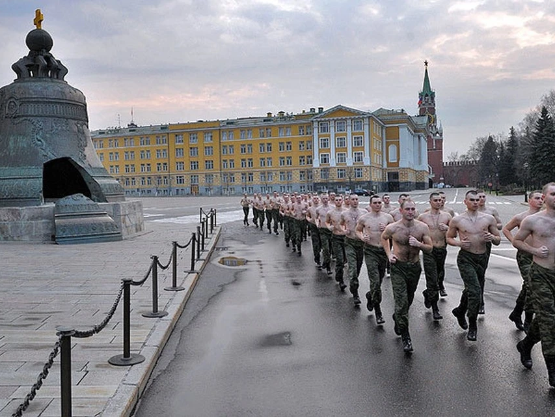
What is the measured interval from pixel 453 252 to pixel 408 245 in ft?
35.0

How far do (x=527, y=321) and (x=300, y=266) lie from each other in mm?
7371

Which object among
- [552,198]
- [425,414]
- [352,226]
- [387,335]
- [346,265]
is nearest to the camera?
[425,414]

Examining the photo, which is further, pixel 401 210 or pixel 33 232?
pixel 33 232

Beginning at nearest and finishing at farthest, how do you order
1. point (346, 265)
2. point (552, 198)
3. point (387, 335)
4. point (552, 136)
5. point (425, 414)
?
point (425, 414) → point (552, 198) → point (387, 335) → point (346, 265) → point (552, 136)

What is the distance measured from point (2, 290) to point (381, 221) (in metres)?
6.97

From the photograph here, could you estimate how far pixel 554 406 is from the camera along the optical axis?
503 centimetres

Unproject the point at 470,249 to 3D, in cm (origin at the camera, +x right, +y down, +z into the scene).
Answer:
(262, 55, 764)

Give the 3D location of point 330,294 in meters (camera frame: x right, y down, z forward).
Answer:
(1.00, 1.61, 10.60)

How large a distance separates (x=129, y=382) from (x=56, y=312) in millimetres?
3611

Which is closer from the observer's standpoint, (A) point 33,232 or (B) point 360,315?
(B) point 360,315

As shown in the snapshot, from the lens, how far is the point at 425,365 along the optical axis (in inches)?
246

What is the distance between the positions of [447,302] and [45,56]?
55.9ft

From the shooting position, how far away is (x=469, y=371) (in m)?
6.04

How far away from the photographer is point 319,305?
9616 mm

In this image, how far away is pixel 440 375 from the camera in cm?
591

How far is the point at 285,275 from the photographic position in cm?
1294

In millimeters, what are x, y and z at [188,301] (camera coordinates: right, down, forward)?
(-1602, 1668, 10159)

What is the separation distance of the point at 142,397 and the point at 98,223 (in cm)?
1433

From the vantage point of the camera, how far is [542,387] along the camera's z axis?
5.51 metres

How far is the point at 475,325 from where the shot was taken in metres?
7.22

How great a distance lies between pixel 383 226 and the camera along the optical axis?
29.9 feet

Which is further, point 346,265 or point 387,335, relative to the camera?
point 346,265
